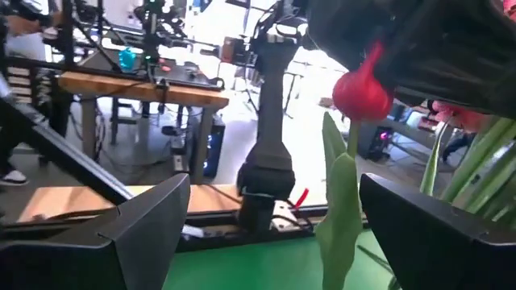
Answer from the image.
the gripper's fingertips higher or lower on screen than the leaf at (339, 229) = higher
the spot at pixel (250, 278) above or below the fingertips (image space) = below
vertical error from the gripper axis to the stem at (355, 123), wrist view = 0.8 inches up
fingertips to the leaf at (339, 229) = 1.5 inches
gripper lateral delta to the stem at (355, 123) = 1.5 inches to the right
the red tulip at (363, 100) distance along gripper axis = 1.0 inches
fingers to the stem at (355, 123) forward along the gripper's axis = 1.1 inches
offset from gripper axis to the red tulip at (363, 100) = 1.5 inches to the right, then 1.2 inches up
